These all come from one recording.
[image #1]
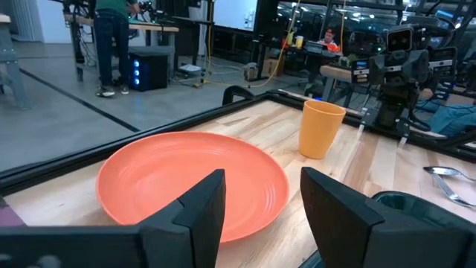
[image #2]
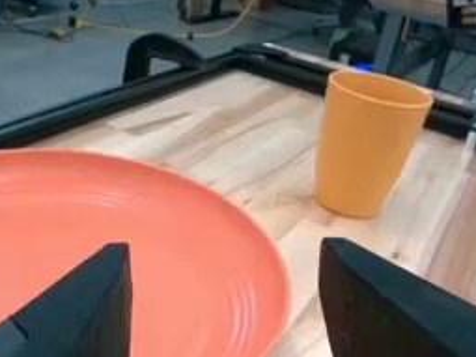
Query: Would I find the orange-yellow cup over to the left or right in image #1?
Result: Right
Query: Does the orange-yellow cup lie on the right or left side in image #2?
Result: Right
